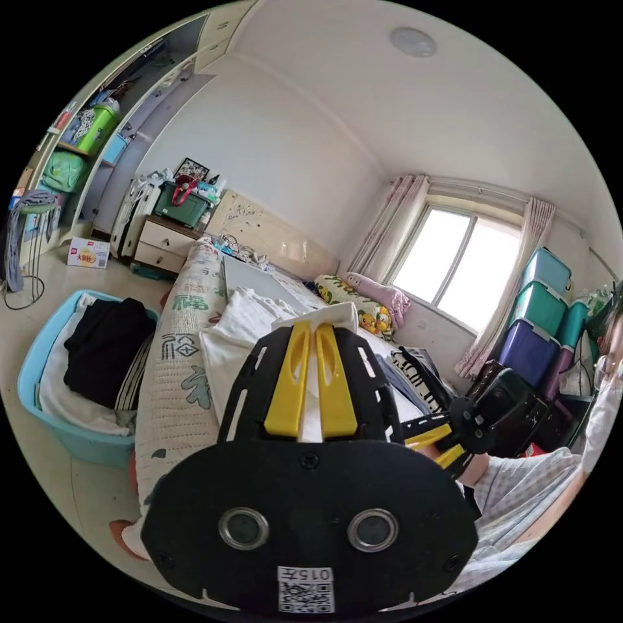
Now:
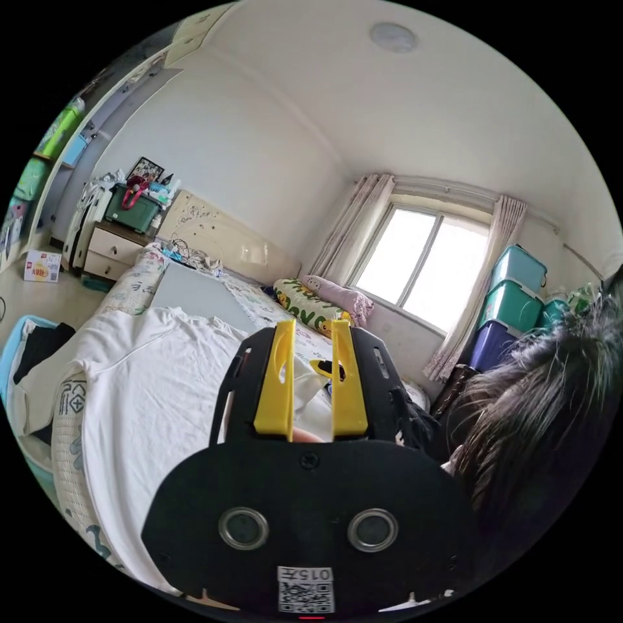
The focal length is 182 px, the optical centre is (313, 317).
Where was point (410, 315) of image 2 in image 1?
[444, 314]
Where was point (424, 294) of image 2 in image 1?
[458, 293]
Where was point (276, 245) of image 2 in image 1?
[316, 243]
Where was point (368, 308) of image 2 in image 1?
[404, 305]
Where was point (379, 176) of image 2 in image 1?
[414, 177]
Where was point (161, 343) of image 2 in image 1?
[251, 314]
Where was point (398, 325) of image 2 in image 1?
[432, 322]
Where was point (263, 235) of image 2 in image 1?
[304, 233]
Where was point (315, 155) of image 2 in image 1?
[351, 156]
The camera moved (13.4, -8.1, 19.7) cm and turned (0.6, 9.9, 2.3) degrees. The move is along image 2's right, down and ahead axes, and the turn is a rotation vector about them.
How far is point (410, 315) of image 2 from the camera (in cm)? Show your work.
In image 1: (444, 314)
Lens distortion: too large to triangulate
Depth ≈ 275.2 cm
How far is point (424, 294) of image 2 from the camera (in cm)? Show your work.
In image 1: (458, 293)
Lens distortion: too large to triangulate
Depth ≈ 285.9 cm
